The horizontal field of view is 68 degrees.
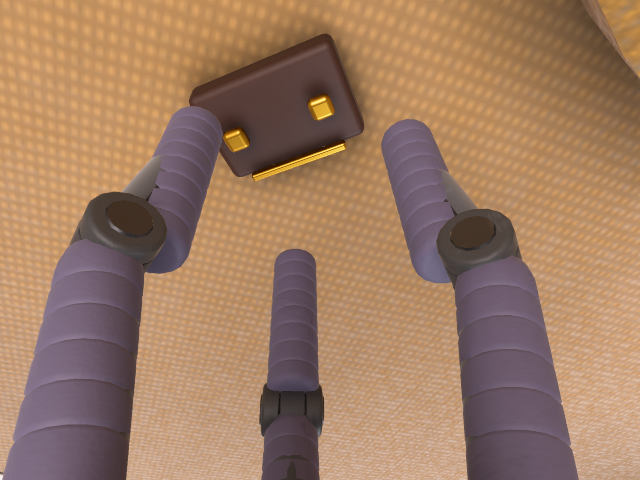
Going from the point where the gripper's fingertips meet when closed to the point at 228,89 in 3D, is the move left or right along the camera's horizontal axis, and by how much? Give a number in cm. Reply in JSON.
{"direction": "left", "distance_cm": 2.5}

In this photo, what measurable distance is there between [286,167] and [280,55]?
0.126 feet

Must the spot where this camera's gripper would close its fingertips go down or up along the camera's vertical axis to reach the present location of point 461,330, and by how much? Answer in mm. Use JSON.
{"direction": "down", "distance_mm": 24}

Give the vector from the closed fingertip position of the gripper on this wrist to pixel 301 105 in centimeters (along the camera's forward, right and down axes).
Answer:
(3.1, -0.1, -3.7)

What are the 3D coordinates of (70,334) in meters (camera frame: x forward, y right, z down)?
(0.065, -0.034, 0.013)

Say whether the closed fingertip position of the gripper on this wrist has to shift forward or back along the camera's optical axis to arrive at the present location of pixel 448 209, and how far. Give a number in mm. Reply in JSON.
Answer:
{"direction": "back", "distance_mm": 34}

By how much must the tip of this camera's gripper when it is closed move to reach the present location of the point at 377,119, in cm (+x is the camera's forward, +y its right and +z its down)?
(4.7, 2.7, -3.6)

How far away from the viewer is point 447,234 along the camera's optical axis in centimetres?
8.8

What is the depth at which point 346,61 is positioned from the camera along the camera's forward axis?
0.529 feet

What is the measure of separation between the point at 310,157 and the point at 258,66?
3.5 centimetres

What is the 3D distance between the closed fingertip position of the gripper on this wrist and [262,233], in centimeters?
8.8

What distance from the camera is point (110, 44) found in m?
0.156

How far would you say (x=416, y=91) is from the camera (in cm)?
16.9

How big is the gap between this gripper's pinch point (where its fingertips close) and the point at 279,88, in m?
0.049

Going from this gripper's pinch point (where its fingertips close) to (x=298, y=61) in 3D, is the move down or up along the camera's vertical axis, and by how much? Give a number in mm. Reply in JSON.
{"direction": "up", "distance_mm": 48}

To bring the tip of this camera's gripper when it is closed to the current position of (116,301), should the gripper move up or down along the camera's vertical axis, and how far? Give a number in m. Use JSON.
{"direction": "down", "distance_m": 0.018}

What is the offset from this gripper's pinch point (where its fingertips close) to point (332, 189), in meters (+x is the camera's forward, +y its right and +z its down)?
(0.069, 0.011, -0.012)

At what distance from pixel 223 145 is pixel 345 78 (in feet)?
0.162

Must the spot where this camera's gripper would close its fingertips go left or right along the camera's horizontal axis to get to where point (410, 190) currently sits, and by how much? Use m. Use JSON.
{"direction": "right", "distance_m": 0.025}

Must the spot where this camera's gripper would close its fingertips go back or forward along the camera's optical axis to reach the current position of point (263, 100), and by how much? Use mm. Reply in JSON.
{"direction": "forward", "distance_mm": 29}
